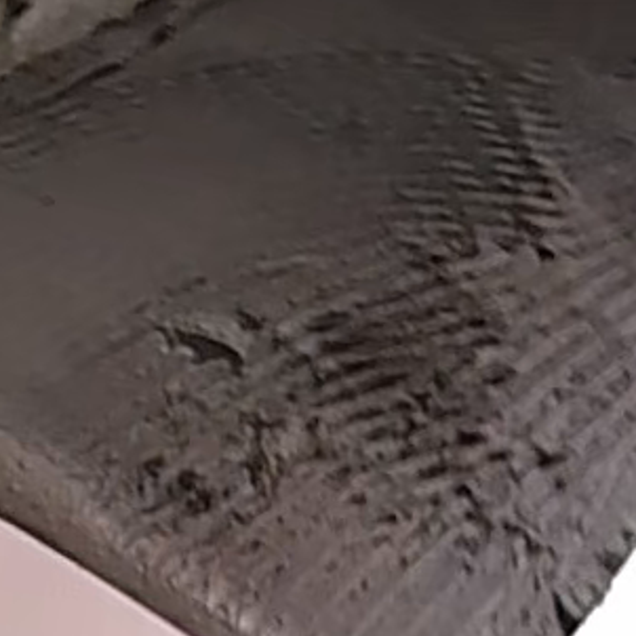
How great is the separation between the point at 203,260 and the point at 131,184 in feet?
0.362

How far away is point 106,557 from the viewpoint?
1.927ft

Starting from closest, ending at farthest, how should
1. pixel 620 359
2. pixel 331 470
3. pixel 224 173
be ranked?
1. pixel 331 470
2. pixel 620 359
3. pixel 224 173

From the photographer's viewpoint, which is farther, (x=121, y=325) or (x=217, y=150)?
(x=217, y=150)

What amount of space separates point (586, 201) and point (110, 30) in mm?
437

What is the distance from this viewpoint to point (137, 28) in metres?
1.047

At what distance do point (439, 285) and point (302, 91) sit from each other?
0.831ft

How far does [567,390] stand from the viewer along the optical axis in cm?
71.6

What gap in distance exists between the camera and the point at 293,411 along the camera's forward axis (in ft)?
2.271

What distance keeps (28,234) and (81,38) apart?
0.863 ft

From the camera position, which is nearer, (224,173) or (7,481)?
(7,481)

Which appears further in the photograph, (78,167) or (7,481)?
(78,167)

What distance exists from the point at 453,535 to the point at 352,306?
195mm

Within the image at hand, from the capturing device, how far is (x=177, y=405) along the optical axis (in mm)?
695

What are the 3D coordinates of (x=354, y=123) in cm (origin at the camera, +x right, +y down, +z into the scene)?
(2.7, -14.5, 92.7)

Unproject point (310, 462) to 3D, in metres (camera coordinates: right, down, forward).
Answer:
(-0.004, 0.079, 0.664)

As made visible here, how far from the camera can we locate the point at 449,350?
29.16 inches

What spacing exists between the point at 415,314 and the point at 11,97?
39.6cm

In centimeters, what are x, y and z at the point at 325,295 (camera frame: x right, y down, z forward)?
(0.5, -1.4, 78.1)

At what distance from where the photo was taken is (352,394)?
70.7 cm

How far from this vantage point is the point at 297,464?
66.1 centimetres

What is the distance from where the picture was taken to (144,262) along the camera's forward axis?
0.803 metres

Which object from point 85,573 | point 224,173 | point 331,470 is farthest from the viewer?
point 224,173
